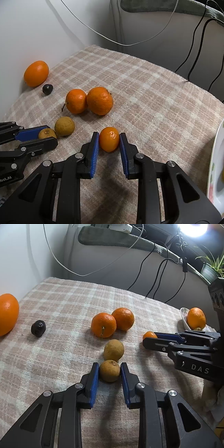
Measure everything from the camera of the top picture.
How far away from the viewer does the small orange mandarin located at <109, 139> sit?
about 110 millimeters
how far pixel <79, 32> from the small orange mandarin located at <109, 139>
about 339 millimeters
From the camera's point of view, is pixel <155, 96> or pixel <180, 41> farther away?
pixel <180, 41>
